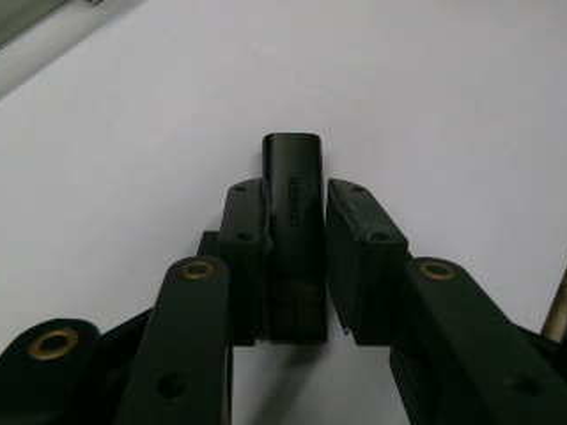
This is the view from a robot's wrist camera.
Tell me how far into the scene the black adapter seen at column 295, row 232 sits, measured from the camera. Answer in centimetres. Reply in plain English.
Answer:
The black adapter seen at column 295, row 232 sits 9.4 centimetres from the camera.
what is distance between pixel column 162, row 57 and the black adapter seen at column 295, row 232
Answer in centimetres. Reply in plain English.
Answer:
The Euclidean distance from pixel column 162, row 57 to the black adapter seen at column 295, row 232 measures 9.5 centimetres.
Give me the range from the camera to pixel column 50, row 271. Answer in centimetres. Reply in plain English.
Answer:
In camera coordinates, pixel column 50, row 271 has a depth of 10.5 centimetres.
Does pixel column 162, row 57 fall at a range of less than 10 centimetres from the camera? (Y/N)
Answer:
N.
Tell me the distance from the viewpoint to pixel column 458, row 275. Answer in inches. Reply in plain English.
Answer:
The distance between the lens and pixel column 458, row 275 is 2.7 inches.
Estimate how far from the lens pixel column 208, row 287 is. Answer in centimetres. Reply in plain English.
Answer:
In camera coordinates, pixel column 208, row 287 has a depth of 6.4 centimetres.
